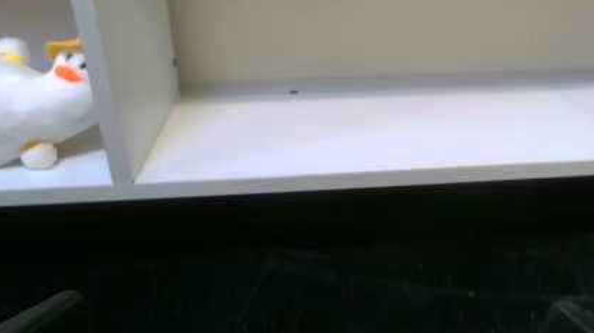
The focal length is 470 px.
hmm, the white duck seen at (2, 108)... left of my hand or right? Left
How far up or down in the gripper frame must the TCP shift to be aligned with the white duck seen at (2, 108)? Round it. Down: 4 centimetres
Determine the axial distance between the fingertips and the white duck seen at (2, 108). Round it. 20 centimetres
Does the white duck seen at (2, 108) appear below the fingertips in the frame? No
